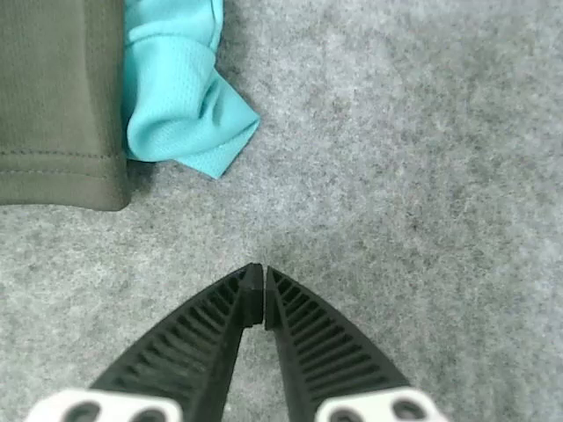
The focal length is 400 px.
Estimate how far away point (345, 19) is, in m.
0.146
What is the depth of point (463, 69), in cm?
14.5
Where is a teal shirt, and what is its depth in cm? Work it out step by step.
Pixel: (180, 105)
Endpoints: (121, 89), (233, 89)
Size in pixels = 233 - 121 = 112 px
Real size ≈ 3.4 cm
Distance = focal length × real size / size in pixels = 400 × 3.4 / 112 = 12.1 cm
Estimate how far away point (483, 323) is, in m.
0.133
